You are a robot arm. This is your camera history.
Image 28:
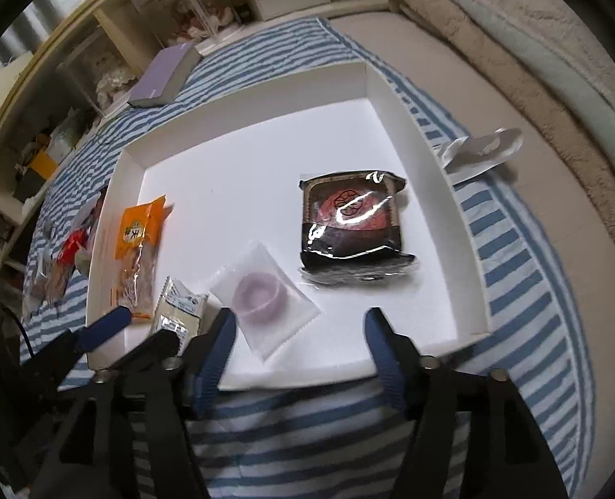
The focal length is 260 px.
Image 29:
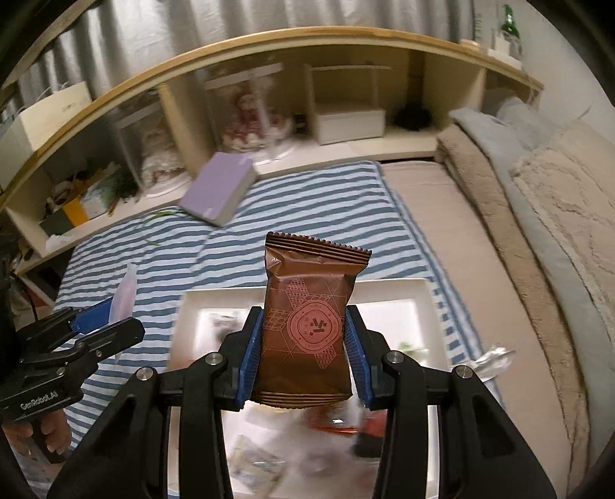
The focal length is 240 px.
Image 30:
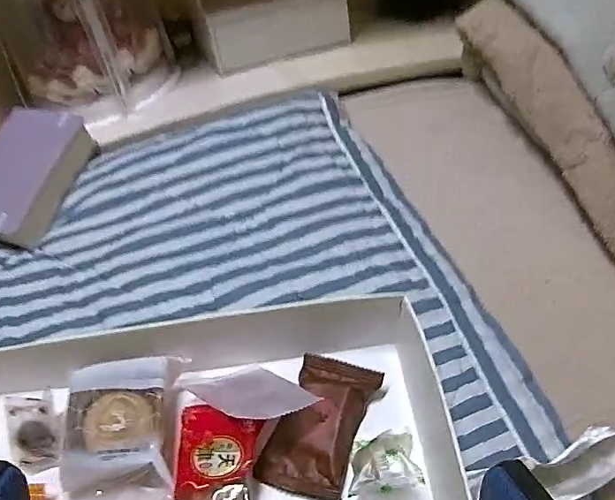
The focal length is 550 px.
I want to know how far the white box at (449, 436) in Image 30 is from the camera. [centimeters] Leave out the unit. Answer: 27.0
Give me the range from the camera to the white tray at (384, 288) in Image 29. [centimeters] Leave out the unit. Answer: 28.4
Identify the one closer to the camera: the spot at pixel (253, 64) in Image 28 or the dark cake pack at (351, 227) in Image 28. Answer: dark cake pack at (351, 227) in Image 28
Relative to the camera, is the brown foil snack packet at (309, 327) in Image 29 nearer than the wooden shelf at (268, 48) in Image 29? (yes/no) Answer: Yes
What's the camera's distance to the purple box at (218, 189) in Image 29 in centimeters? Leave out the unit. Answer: 39.9
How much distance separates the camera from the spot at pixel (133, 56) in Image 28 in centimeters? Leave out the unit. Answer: 30.6
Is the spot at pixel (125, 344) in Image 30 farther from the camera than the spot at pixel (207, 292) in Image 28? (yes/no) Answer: Yes
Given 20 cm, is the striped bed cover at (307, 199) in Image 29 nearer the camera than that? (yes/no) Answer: No
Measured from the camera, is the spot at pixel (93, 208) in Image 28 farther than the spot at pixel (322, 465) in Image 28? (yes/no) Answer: Yes
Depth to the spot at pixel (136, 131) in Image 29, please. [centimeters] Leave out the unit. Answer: 38.7
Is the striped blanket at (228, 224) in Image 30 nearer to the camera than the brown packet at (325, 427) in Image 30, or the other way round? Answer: brown packet
